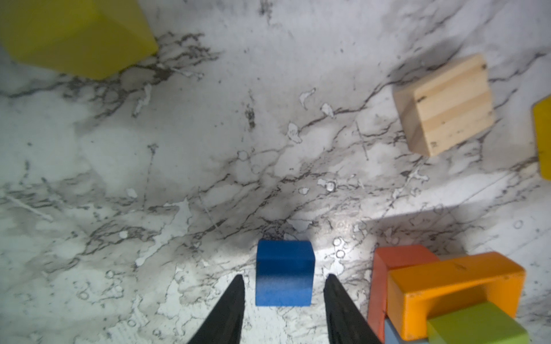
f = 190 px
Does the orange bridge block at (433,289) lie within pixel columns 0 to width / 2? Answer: No.
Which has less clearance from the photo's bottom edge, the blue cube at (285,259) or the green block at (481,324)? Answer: The green block.
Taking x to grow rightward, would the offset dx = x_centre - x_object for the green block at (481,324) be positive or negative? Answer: Negative.
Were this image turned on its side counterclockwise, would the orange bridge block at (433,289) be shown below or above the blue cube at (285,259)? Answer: Above.
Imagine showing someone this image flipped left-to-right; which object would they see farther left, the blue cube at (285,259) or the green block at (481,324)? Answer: The green block.
